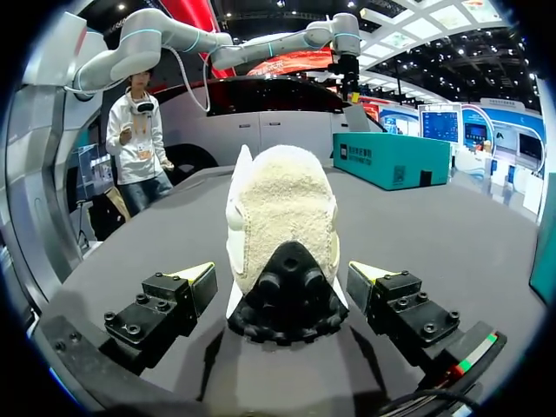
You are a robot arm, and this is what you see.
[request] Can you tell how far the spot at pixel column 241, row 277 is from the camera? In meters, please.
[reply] ~0.10 meters
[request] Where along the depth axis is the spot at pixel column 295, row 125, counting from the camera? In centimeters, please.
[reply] ~246 centimeters
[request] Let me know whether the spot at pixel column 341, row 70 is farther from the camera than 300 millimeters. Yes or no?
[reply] yes
